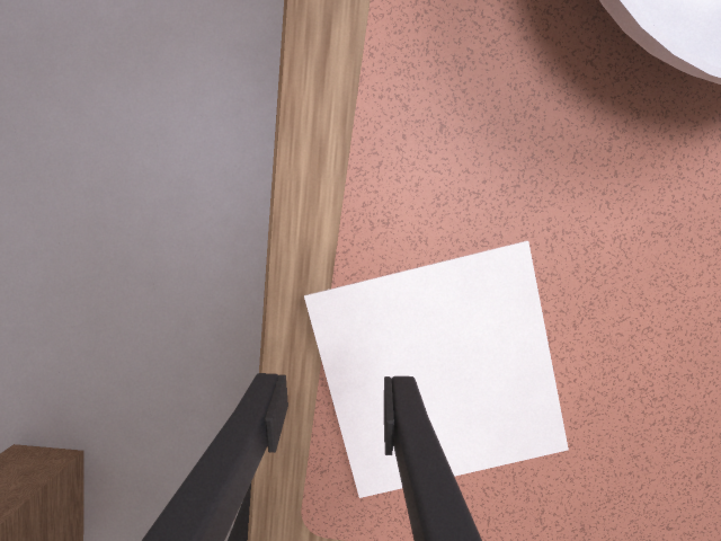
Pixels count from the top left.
Q1. Which one is less far from the gripper tips: the spot at pixel (x=633, y=352) or the tile seen at (x=452, y=356)?
A1. The tile seen at (x=452, y=356)

Q2. In the wrist camera, up or down from the end effector centerline, how far is the spot at pixel (x=634, y=418)? Round it.
A2. 7 cm down

Q3. Please tell me the depth of the spot at pixel (x=469, y=377) as seen from the camera. Round it.
A3. 21 cm

Q4. What forward distance along the tool axis separates the fingertips from the spot at pixel (x=634, y=418)? Round it.
A4. 7 cm

